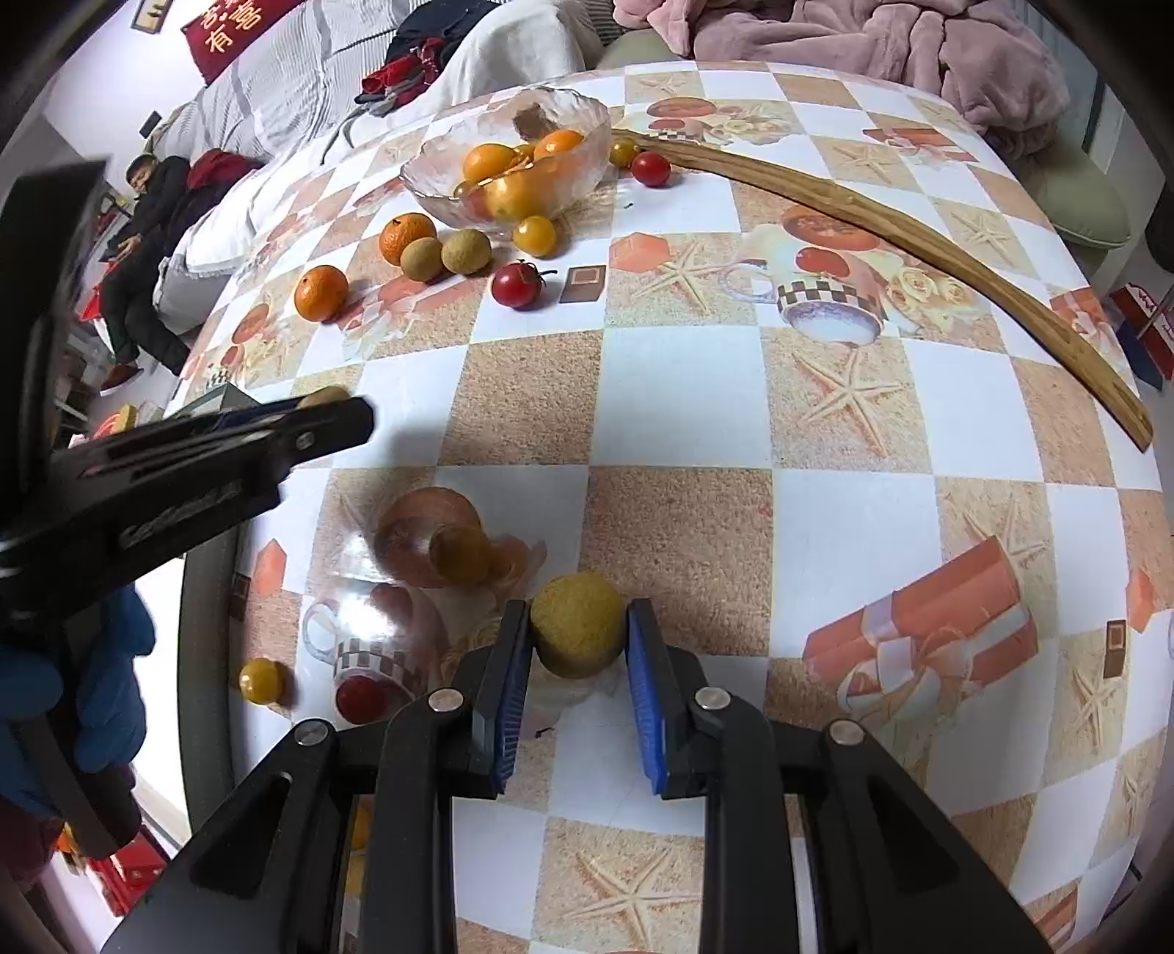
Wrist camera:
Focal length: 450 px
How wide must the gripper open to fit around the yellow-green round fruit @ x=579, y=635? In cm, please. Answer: 2.3cm.
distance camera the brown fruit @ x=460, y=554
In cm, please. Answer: 14.9cm.
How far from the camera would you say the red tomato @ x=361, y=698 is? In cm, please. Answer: 14.4cm.
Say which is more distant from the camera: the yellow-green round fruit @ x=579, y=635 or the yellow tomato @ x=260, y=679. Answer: The yellow tomato.
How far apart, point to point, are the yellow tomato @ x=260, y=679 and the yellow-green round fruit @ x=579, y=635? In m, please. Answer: 0.165m.
